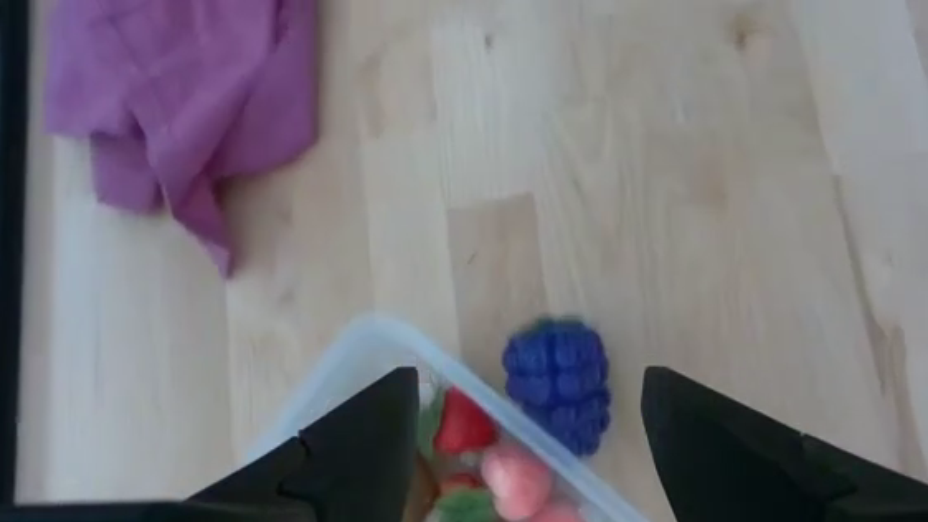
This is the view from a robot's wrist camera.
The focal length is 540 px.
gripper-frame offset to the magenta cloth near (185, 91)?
left: 180 millimeters / up: 65 millimeters / forward: 222 millimeters
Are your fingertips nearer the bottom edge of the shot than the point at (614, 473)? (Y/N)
N
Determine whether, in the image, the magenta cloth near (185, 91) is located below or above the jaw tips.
above
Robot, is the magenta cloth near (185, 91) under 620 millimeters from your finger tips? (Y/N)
Y
